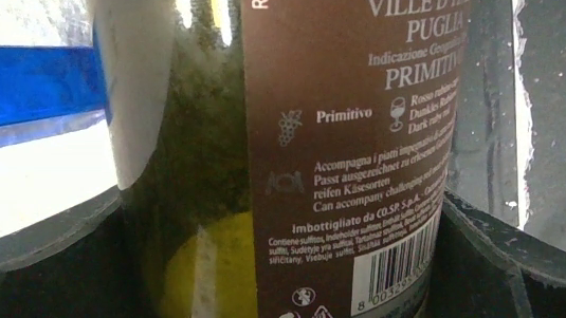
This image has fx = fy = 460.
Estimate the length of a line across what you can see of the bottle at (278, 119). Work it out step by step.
Actual size ≈ 6.2 cm
Edges: (108, 119), (453, 119)
Apparent size = 453 - 108 = 345 px
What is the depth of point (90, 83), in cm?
38.1
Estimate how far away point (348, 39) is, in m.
0.063
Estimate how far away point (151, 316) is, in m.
0.096
